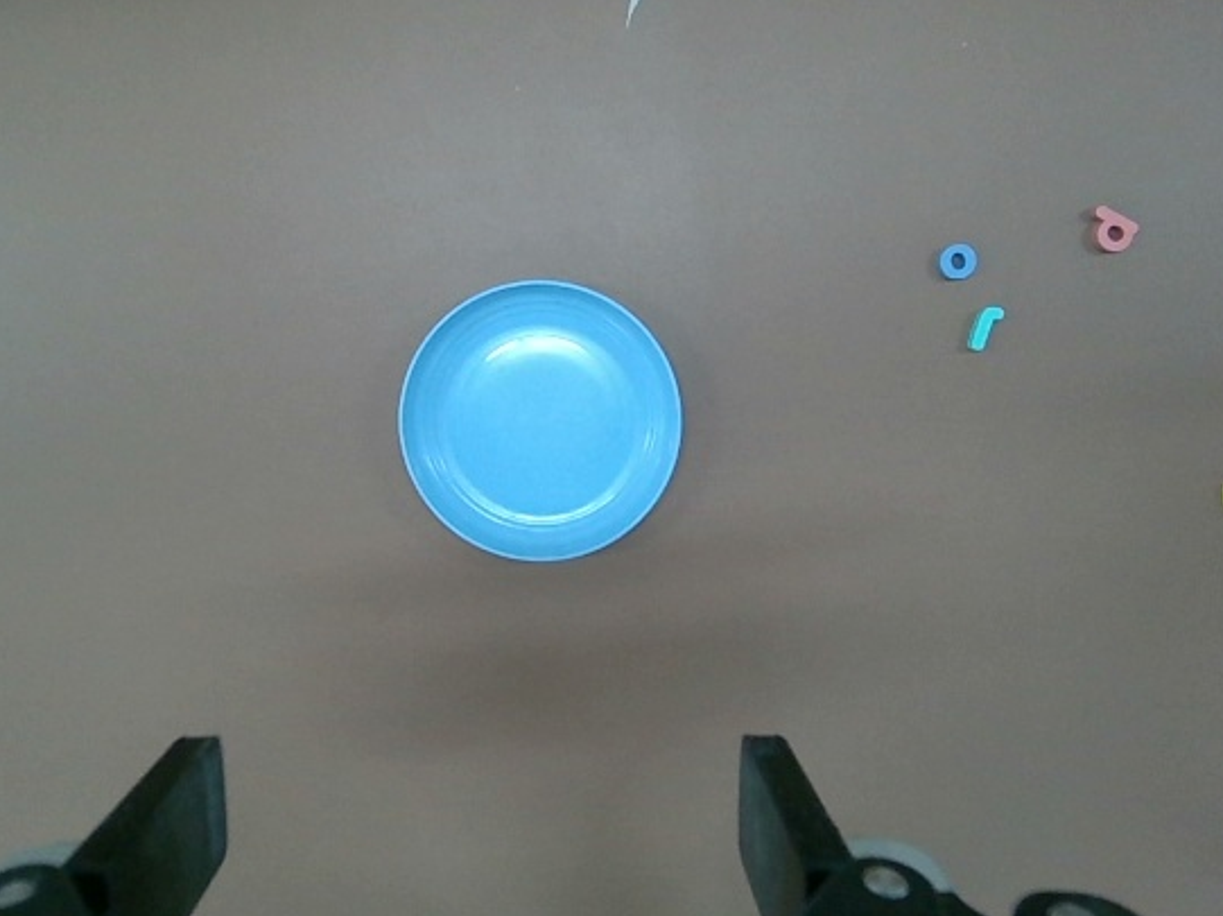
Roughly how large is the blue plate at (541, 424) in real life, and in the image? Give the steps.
Physical size ≈ 19.6 cm
Edges: (442, 519), (639, 322)
Size in the image = √((639 − 442)² + (519 − 322)²) = 279 px
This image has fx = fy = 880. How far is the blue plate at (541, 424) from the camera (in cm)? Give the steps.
Depth = focal length × physical size ÷ size in the image = 880 × 19.6 ÷ 279 = 61.8 cm
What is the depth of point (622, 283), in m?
0.62
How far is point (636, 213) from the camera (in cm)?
61.9
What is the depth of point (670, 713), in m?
0.65
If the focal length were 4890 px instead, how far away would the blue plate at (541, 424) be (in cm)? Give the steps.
Depth = focal length × physical size ÷ size in the image = 4890 × 19.6 ÷ 279 = 343.5 cm
